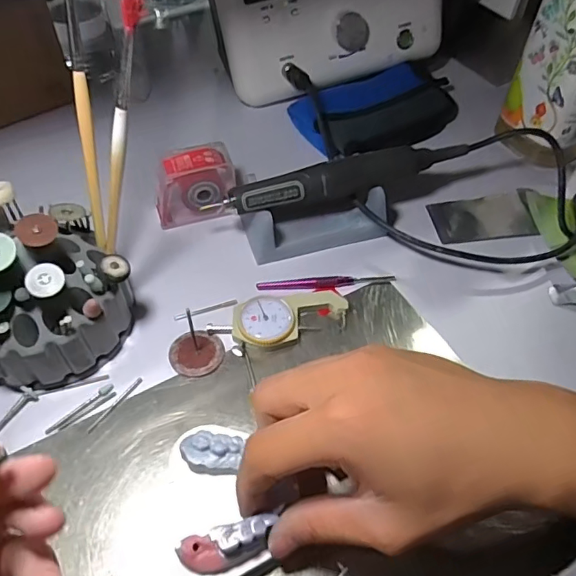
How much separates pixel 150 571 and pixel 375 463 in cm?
13.7

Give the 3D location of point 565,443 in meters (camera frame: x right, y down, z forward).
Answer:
(0.110, 0.062, 0.202)

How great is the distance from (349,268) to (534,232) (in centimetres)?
15.3

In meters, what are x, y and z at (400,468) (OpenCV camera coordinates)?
(0.043, 0.069, 0.196)

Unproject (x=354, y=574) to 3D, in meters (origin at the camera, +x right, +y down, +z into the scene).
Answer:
(0.033, 0.144, 0.256)

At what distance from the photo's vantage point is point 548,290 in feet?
1.21

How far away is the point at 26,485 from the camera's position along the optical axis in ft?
0.56

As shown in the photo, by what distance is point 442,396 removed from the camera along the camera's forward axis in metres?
0.21

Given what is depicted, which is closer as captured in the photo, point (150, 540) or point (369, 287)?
point (150, 540)

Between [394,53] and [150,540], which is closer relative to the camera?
[150,540]

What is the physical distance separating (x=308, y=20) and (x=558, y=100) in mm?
225

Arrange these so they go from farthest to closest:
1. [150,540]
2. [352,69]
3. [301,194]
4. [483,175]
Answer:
[352,69], [483,175], [301,194], [150,540]

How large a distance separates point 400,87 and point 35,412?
41.6 centimetres

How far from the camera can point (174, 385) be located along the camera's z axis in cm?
31.7

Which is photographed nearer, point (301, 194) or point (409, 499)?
point (409, 499)

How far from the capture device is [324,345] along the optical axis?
1.107 ft

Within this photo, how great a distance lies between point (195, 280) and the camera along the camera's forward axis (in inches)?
14.67

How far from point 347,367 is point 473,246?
0.23 m

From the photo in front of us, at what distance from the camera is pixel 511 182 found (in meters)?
0.45

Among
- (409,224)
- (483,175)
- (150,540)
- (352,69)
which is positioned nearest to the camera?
(150,540)

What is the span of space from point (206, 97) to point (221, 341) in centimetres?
29.8

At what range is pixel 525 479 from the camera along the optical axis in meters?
0.20

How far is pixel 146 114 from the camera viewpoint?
1.629 ft
